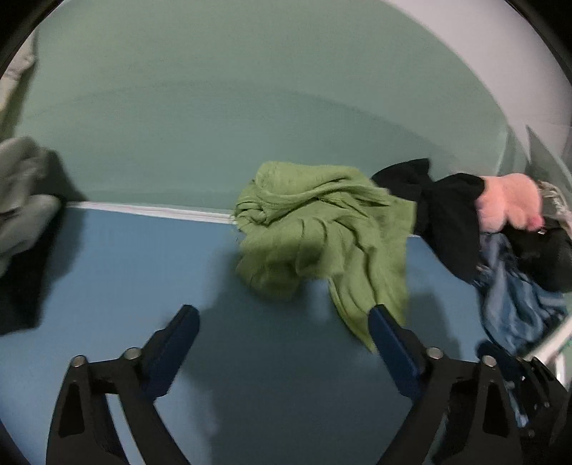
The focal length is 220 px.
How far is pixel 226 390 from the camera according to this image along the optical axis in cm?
14.8

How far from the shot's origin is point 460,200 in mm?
277

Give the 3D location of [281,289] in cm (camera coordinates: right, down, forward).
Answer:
(-0.4, 5.3, 22.5)

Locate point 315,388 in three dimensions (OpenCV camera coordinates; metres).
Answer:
(0.026, 0.135, 0.166)

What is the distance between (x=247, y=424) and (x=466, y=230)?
40.8cm

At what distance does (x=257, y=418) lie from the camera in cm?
13.7

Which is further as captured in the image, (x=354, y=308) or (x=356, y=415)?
(x=354, y=308)

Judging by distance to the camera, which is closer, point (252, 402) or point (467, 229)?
point (252, 402)

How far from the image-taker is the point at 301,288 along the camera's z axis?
0.796 feet

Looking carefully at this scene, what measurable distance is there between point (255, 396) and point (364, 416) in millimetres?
107

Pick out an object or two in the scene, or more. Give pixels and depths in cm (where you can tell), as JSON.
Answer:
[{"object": "pink plush toy", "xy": [507, 204]}, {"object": "black garment", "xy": [440, 210], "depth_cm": 29.2}, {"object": "blue sheet", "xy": [125, 272]}, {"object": "crumpled green garment", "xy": [321, 240]}, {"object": "blue striped cloth", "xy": [515, 303]}]

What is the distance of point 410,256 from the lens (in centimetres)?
32.5

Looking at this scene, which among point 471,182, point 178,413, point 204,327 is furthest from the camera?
point 471,182

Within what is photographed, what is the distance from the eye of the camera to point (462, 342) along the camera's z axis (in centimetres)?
22.3

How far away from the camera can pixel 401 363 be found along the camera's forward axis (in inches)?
3.16

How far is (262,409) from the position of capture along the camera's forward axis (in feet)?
0.472

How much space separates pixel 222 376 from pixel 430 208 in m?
0.365

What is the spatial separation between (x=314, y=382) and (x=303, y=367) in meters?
0.018
